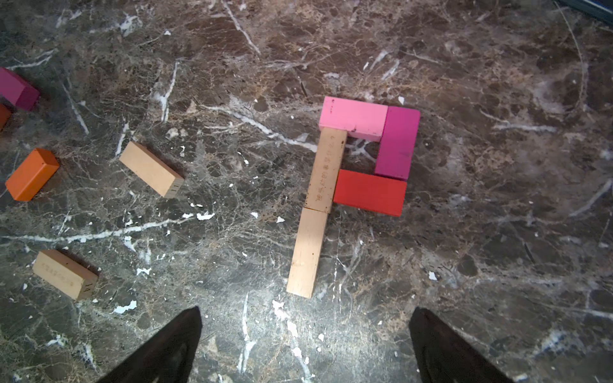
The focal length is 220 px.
width of the magenta?
A) 0.03 m B) 0.06 m
A)
What distance separates the red block from the camera?
A) 0.05 m B) 0.08 m C) 0.19 m D) 0.12 m
C)
how long the magenta is?
A) 0.11 m B) 0.06 m
B)
Depth estimate for the magenta, please.
A) 0.19 m B) 0.39 m C) 0.05 m D) 0.10 m
A)
Report the longest visible dimension of the red block.
A) 0.06 m B) 0.14 m C) 0.09 m
A)
